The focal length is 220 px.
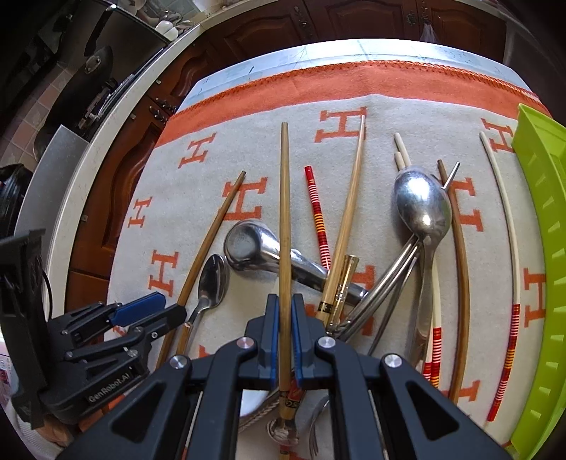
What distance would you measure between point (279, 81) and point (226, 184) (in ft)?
0.546

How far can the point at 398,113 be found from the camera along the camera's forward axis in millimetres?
152

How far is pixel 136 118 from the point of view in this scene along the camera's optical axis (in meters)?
0.328

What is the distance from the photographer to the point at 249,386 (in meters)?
0.066

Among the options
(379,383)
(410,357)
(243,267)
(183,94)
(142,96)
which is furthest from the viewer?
(183,94)

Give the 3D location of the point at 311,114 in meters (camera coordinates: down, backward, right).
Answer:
(-0.128, -0.185, 0.028)

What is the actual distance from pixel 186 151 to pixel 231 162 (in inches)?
3.64

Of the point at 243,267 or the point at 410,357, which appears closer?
the point at 410,357

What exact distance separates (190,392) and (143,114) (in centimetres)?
52.6

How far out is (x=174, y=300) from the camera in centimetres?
18.0

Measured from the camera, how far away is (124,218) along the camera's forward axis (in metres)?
0.347

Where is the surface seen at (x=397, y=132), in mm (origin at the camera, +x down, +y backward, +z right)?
(-95, -148, 97)

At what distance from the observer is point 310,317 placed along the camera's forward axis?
0.333 ft

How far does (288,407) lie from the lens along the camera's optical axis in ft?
0.325

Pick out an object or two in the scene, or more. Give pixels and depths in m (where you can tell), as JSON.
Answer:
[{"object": "pale bamboo chopstick", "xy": [350, 209], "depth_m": 0.140}, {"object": "red striped chopstick", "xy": [317, 209], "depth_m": 0.150}, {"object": "brown wooden chopstick", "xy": [284, 212], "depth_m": 0.131}, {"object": "dark brown chopstick", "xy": [462, 283], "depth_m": 0.101}, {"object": "white chopstick", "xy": [514, 247]}, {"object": "large steel spoon", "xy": [255, 248], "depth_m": 0.138}]

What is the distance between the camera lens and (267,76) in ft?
0.803

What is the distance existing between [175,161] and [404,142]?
0.264 meters

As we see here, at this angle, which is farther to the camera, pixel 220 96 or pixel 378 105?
pixel 220 96
